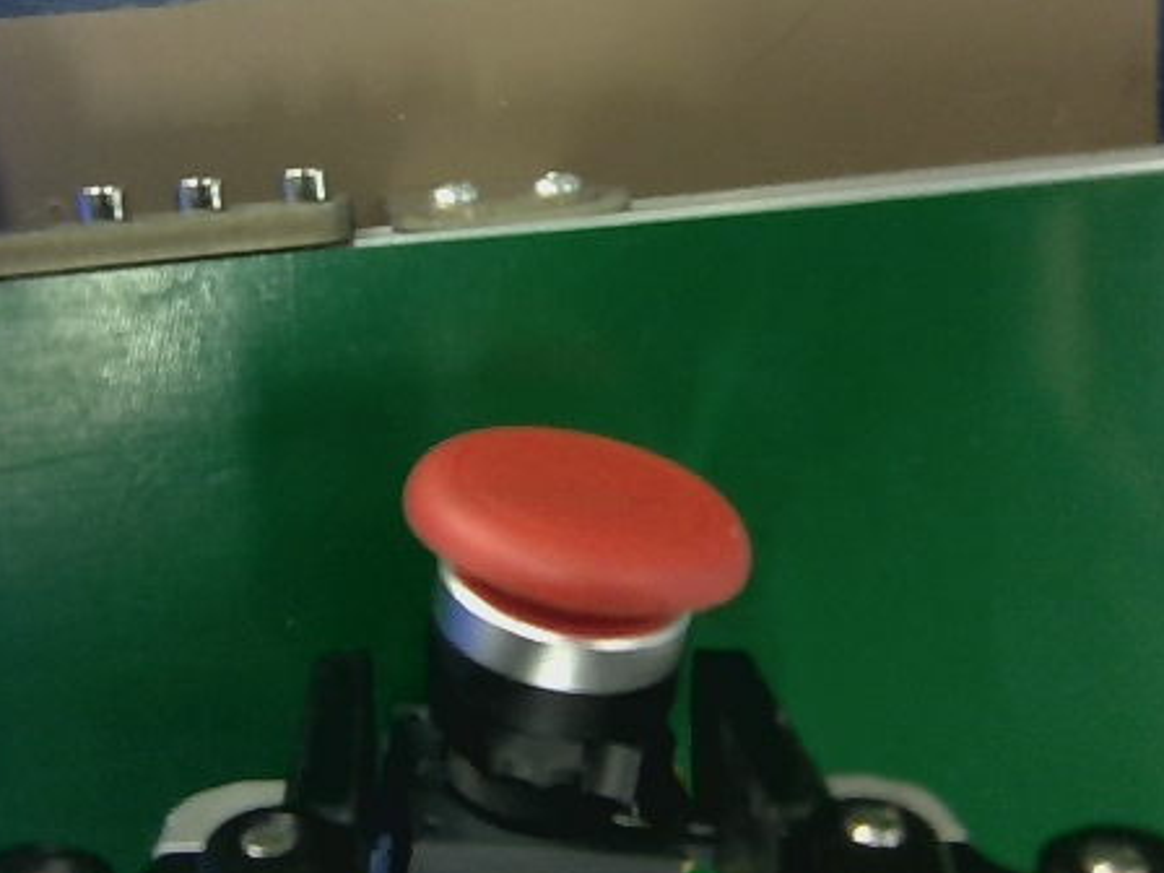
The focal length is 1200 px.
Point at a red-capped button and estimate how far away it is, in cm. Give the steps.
Location: (580, 533)
Endpoints: (405, 485), (746, 578)
Apparent span = √((746 - 405)² + (578 - 485)²) = 353 px
Actual span ≈ 4.2 cm
Distance = focal length × actual span / apparent span = 1200 × 4.2 / 353 = 14.3 cm
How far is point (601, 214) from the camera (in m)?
0.174
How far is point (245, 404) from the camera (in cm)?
17.5
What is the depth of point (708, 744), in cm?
14.5
